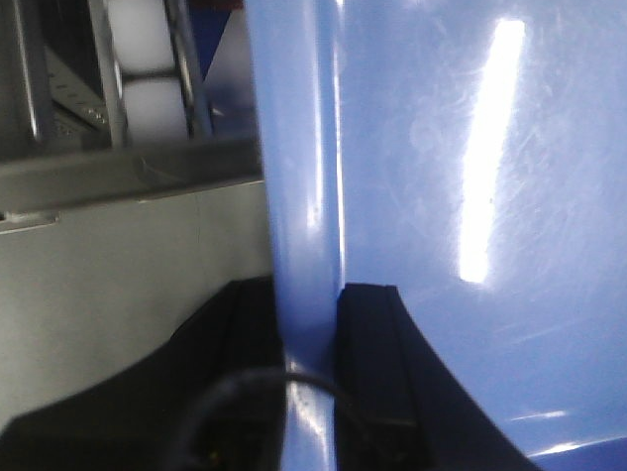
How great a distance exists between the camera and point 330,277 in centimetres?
9.9

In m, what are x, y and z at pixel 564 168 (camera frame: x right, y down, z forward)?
(0.079, -0.021, 0.157)

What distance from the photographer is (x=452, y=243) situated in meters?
0.162

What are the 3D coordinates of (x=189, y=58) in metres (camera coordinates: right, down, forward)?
(-0.060, -0.086, 0.235)

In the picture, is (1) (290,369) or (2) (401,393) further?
(1) (290,369)

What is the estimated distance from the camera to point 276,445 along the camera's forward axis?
8.0 cm

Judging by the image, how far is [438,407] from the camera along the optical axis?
71mm

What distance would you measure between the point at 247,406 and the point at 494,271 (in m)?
0.121

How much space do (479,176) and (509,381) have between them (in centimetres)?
8.2

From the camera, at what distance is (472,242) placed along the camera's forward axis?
164 millimetres

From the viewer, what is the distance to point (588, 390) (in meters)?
0.194

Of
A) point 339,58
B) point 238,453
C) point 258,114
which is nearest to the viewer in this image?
point 238,453

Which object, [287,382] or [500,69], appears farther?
[500,69]

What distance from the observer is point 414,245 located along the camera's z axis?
161 millimetres

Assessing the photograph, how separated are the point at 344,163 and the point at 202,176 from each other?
0.094 m

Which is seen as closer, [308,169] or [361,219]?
[308,169]

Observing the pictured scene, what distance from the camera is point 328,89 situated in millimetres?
137

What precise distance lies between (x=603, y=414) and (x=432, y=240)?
10.8cm

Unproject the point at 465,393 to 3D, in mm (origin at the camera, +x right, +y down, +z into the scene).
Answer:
(23, 23, 76)

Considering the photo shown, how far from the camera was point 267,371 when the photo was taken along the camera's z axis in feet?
0.264

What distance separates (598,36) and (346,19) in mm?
74

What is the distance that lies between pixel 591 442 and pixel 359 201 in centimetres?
14.2

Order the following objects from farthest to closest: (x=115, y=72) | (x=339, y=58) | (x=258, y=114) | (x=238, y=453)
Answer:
(x=115, y=72) → (x=339, y=58) → (x=258, y=114) → (x=238, y=453)
